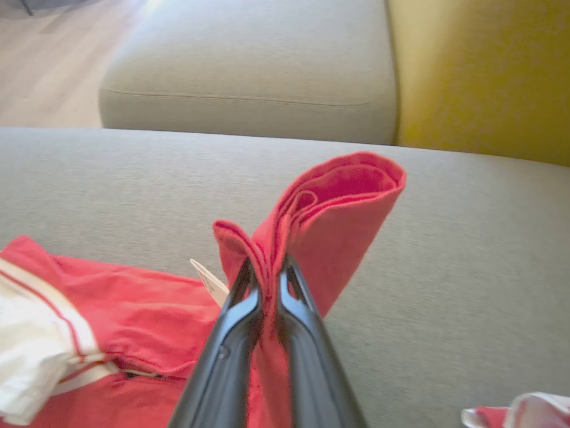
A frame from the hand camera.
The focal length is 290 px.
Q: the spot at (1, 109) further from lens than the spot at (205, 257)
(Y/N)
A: Y
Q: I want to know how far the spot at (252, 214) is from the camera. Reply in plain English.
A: Around 308 mm.
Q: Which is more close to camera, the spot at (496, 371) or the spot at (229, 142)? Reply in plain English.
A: The spot at (496, 371) is the nearer one.
